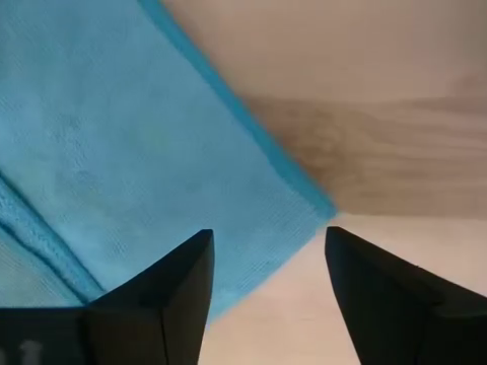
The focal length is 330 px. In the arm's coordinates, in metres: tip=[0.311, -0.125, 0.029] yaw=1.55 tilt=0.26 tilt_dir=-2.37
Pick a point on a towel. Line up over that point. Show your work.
Towel: pixel (93, 151)
Where the gripper would land: (276, 215)
Offset right in the picture: about -0.086 m
Offset up in the picture: about 0.027 m
Picture right, in the arm's axes = (cos(yaw), sin(yaw)) = (cos(1.55), sin(1.55)) = (0.021, 1.000)
Picture up, in the arm's axes = (-sin(yaw), cos(yaw)) = (-1.000, 0.021)
Move = offset right * picture right + offset up * picture up = -0.086 * (0.021, 1.000) + 0.027 * (-1.000, 0.021) = (-0.029, -0.085) m
Target = tip + move = (0.311, -0.125) + (-0.029, -0.085) = (0.282, -0.210) m
Distance to move = sqrt((-0.029)^2 + (-0.085)^2) = 0.090 m
Lined up to begin with (within 0.02 m)? 0.090 >= 0.02, so no
